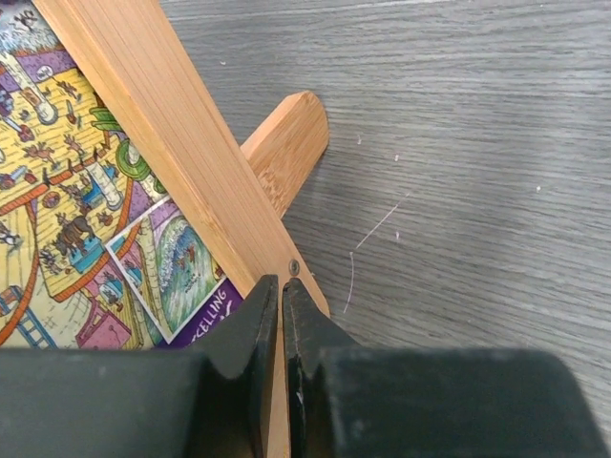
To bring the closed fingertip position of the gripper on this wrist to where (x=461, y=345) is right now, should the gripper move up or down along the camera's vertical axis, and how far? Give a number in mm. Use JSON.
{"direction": "down", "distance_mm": 27}

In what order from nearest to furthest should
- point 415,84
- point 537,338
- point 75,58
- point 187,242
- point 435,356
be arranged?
point 435,356
point 75,58
point 187,242
point 537,338
point 415,84

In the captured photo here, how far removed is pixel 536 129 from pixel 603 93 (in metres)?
0.023

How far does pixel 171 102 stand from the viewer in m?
0.118

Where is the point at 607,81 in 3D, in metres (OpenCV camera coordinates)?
(0.106, -0.052, 0.150)

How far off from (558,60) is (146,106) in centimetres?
14.9

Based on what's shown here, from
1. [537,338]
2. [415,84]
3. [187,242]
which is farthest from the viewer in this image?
[415,84]

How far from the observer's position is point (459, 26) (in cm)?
17.9

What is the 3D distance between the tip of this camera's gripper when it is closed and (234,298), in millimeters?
16

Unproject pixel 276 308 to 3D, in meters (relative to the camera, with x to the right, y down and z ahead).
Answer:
(-0.009, 0.024, 0.122)

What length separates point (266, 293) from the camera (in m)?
0.123

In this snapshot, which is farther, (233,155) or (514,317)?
(514,317)

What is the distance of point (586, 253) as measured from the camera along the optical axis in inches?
5.88

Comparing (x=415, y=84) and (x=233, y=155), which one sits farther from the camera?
(x=415, y=84)

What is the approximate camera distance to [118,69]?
10.7 centimetres

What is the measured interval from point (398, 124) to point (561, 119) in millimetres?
63

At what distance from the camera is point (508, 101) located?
0.167 metres

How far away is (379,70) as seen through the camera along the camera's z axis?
0.196 metres

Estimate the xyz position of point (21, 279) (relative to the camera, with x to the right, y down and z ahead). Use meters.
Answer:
(-0.071, 0.013, 0.099)

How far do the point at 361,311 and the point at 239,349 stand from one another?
11.9 centimetres

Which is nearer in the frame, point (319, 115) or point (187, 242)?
point (187, 242)

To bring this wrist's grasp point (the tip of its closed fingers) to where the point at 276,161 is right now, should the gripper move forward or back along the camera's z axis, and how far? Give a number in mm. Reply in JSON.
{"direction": "forward", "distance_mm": 28}

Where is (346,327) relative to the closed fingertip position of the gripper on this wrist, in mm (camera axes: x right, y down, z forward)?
(29, 27, 46)

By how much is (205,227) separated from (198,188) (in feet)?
0.044

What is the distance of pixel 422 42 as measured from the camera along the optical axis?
0.186 m

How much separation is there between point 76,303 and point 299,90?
0.157 meters

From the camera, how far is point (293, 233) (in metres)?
0.215
